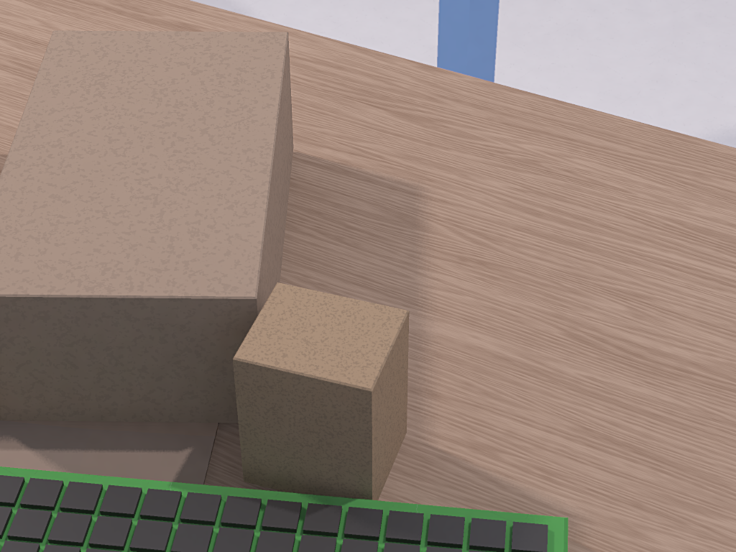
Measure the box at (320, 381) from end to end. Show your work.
Physical size ≈ 9.8 cm
Endpoints: (310, 494), (329, 293)
Size in pixels = √((329 - 310)² + (494 - 293)²) = 202 px
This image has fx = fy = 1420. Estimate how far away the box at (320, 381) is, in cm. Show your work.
Depth = focal length × physical size / size in pixels = 1420 × 9.8 / 202 = 68.9 cm
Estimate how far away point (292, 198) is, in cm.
86.9
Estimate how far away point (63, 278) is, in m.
0.68
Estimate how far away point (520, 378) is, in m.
0.75
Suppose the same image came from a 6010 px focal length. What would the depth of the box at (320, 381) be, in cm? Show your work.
Depth = focal length × physical size / size in pixels = 6010 × 9.8 / 202 = 291.6 cm
